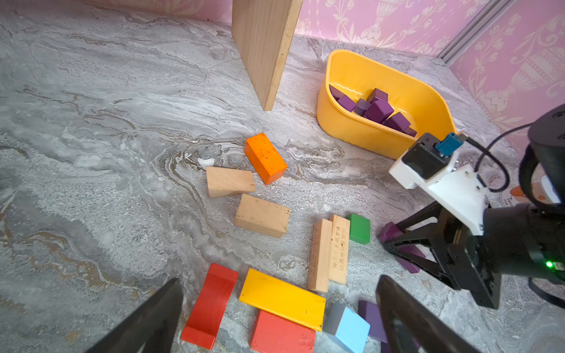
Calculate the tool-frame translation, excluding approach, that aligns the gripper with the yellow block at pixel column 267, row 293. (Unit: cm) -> Left 1.3 cm, down 10.8 cm
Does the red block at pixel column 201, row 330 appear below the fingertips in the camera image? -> Yes
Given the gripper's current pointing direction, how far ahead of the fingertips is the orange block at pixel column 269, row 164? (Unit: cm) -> About 17.3 cm
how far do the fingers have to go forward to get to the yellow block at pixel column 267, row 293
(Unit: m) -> About 0.068 m
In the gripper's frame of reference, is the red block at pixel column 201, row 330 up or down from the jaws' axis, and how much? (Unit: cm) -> Down 10.1 cm
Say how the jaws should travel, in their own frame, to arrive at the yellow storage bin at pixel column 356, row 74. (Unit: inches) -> Right 6.0 in, up 2.9 in, forward 14.7 in
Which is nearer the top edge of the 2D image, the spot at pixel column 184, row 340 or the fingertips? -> The fingertips
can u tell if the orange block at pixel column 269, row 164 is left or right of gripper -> Left
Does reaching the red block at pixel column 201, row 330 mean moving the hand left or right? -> Left
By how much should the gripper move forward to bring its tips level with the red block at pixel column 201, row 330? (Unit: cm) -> About 3.2 cm
